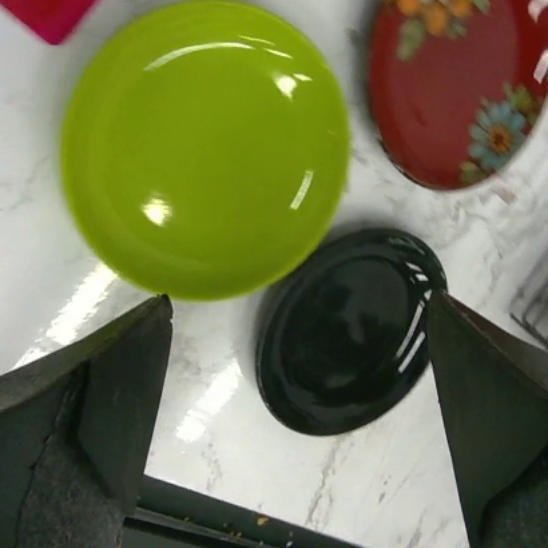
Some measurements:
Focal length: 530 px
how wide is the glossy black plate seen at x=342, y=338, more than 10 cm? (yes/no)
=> yes
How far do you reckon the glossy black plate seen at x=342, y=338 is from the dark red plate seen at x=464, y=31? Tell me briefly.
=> Just about 21.2 cm.
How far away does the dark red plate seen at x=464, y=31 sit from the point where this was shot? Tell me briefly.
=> Roughly 32.3 cm.
